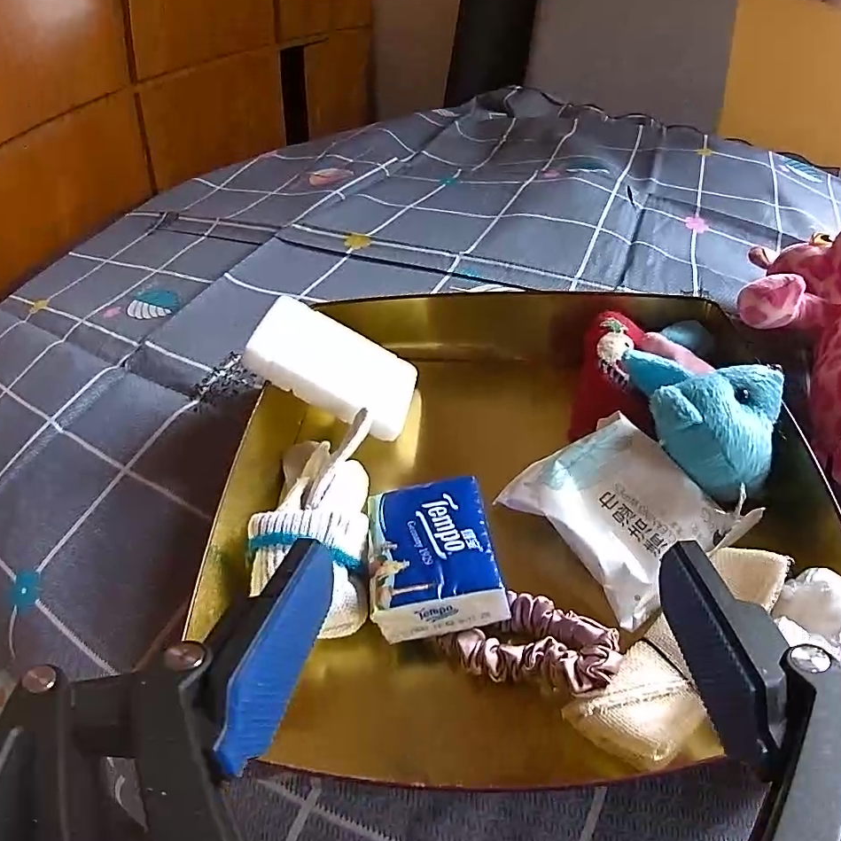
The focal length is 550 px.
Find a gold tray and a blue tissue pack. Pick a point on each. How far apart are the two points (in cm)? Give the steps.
Gold tray: pixel (482, 420), depth ≈ 32.4 cm
Blue tissue pack: pixel (438, 557), depth ≈ 20.9 cm
Difference in the image plane ≈ 5.2 cm
Depth difference = 32.4 - 20.9 = 11.5 cm
Straight-line distance = √(difference in the image plane² + depth difference²) = √(5.2² + 11.5²) = 12.6 cm
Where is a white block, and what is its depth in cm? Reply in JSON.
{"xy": [331, 367], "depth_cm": 28.4}
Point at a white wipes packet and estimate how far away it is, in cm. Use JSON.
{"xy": [619, 522], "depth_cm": 23.9}
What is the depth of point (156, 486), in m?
0.277
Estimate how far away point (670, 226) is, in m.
0.553
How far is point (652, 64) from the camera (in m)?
0.811
